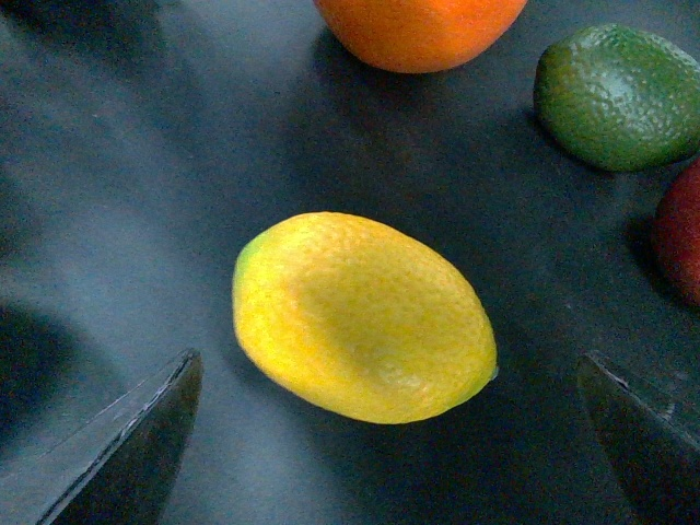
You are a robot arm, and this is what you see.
You're looking through the wrist camera. How would you move to aim straight at the orange? (Unit: cm) A rough figure will do. Just the number. Use signs: + is right and up.
=> 2, 7
The orange: how far in front of the fingers, along the direction the hand points? (Unit: cm) A rough figure will do. Just the number.
=> 12
After a 3 centimetres push forward along its pointing axis, is the end effector still shy of the lemon?
=> No
